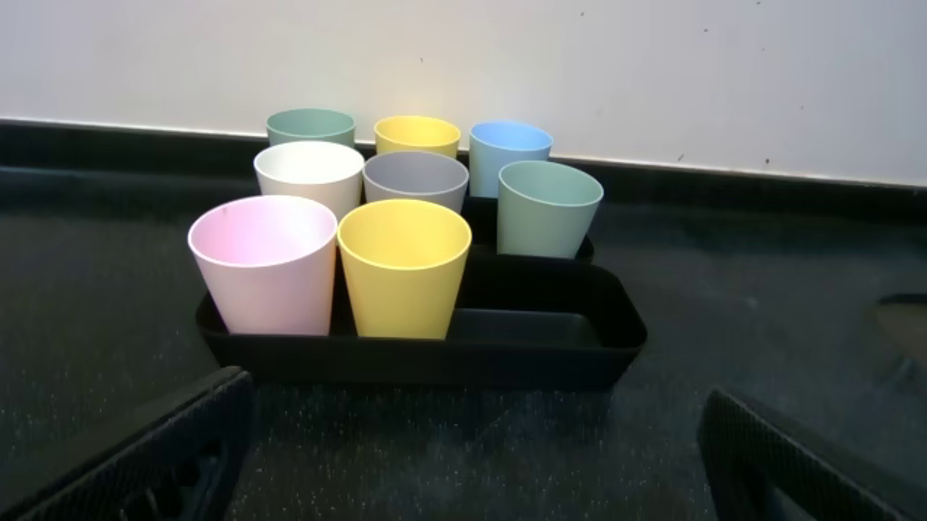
### How far from the camera would you say the shallow black tray at (548, 332) is? No need to be exact. Use a full sentence.
The depth of the shallow black tray at (548, 332) is 13in.

### width check, the pink cup at (262, 239) vs 1in: is it wider
Answer yes or no.
Yes

### how wide would u say the green cup at (539, 203) is
No need to be exact. Use a full sentence.
Edge to edge, the green cup at (539, 203) spans 3in.

### Tell me the distance from the camera to the green cup at (539, 203). No need to be exact. Use a full sentence.
The depth at the green cup at (539, 203) is 12in.

